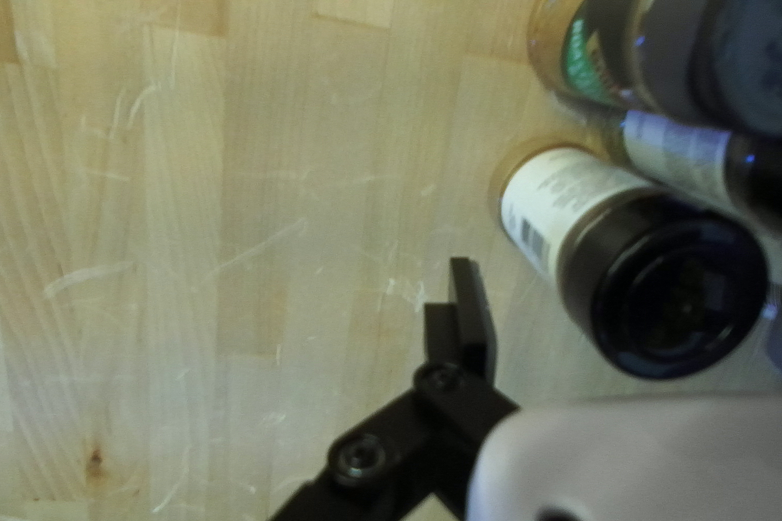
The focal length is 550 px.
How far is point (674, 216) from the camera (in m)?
0.129
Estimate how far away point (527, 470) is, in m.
0.071
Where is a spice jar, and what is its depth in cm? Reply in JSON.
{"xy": [686, 285], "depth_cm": 12.9}
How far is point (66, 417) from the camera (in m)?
0.244
